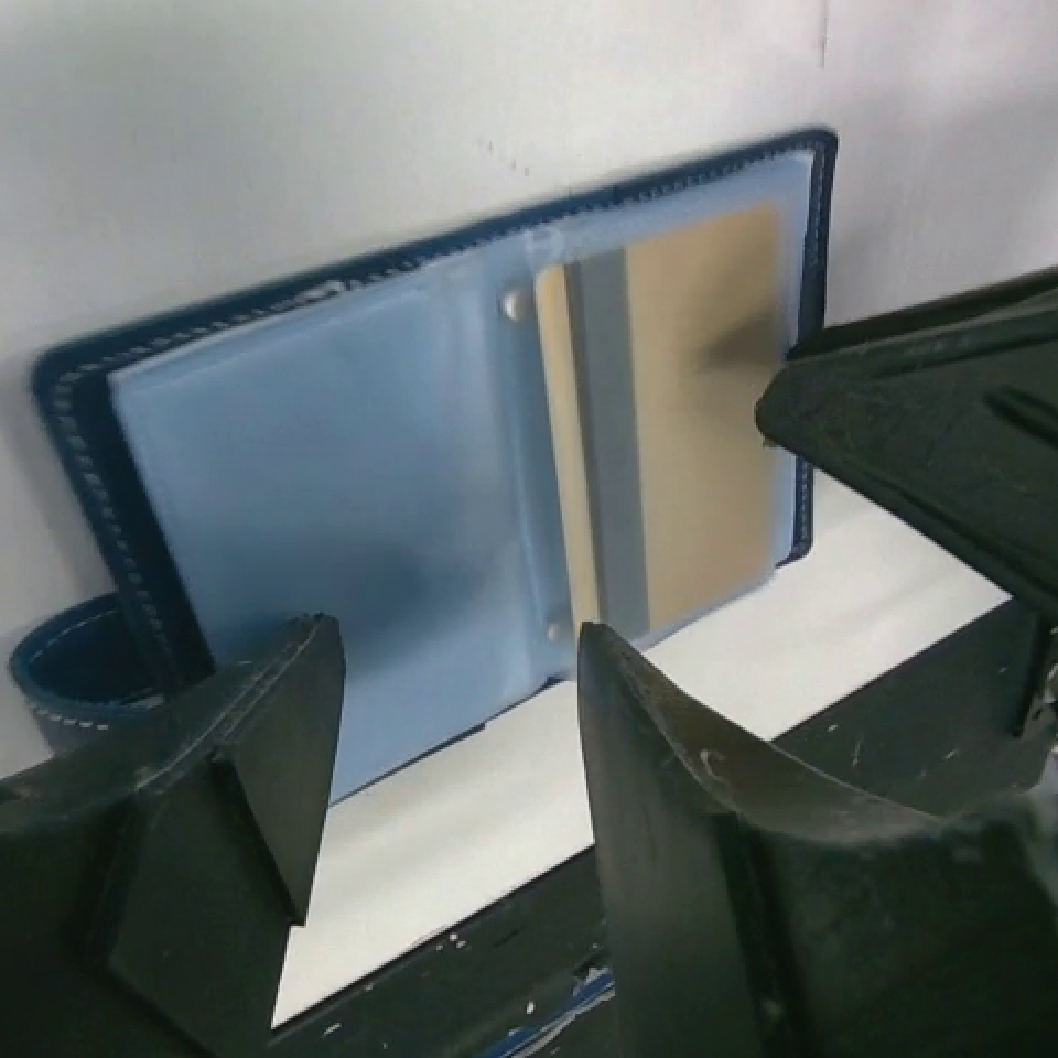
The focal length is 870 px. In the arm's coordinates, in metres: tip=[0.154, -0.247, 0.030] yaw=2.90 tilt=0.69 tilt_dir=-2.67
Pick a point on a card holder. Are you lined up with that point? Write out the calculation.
Card holder: pixel (342, 441)
Where the gripper would land, going straight down: (423, 602)
Offset right in the image ≈ -0.013 m
Offset up in the image ≈ 0.034 m
Image right, in the arm's axes = (cos(yaw), sin(yaw)) = (cos(2.90), sin(2.90)) = (-0.971, 0.239)
Image up, in the arm's axes = (-sin(yaw), cos(yaw)) = (-0.239, -0.971)
Move = offset right × image right + offset up × image up = -0.013 × (-0.971, 0.239) + 0.034 × (-0.239, -0.971) = (0.004, -0.036) m
New position = tip + move = (0.154, -0.247) + (0.004, -0.036) = (0.158, -0.283) m
Length of the move = √(0.004² + (-0.036)²) = 0.036 m
Lined up (within 0.02 m)? 0.036 ≥ 0.02, so no
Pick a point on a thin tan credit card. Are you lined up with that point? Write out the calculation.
Thin tan credit card: pixel (660, 329)
Where the gripper would land, going straight down: (423, 602)
Offset right in the image ≈ 0.051 m
Offset up in the image ≈ 0.043 m
Image right, in the arm's axes = (cos(yaw), sin(yaw)) = (cos(2.90), sin(2.90)) = (-0.971, 0.239)
Image up, in the arm's axes = (-sin(yaw), cos(yaw)) = (-0.239, -0.971)
Move = offset right × image right + offset up × image up = 0.051 × (-0.971, 0.239) + 0.043 × (-0.239, -0.971) = (-0.060, -0.030) m
New position = tip + move = (0.154, -0.247) + (-0.060, -0.030) = (0.094, -0.277) m
Length of the move = √((-0.060)² + (-0.030)²) = 0.067 m
Lined up (within 0.02 m)? 0.067 ≥ 0.02, so no
